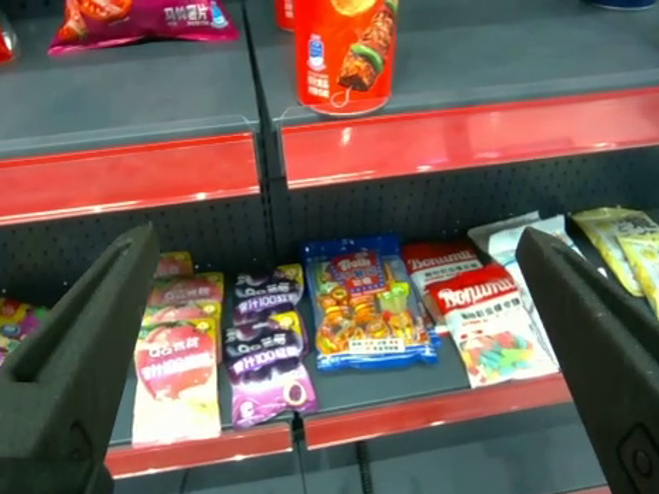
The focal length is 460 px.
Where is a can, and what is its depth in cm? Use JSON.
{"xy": [345, 29], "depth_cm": 26.6}
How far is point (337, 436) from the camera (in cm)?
59.8
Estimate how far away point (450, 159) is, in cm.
31.0
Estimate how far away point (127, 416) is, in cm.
59.7
